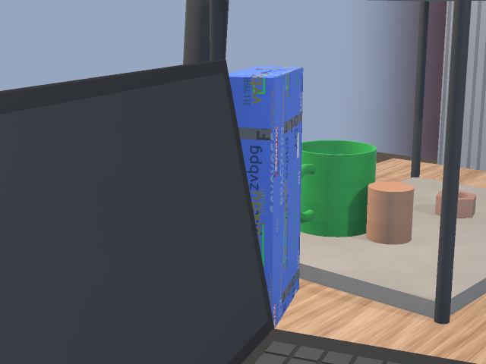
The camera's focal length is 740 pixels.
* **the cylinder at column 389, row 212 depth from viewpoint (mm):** 684
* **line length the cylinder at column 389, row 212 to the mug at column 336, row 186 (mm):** 56
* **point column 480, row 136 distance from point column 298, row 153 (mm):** 779
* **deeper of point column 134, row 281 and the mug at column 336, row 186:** mug at column 336, row 186
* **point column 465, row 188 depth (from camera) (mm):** 909
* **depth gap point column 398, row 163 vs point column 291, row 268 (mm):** 546
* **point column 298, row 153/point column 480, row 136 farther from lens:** point column 480, row 136
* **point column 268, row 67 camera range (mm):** 568
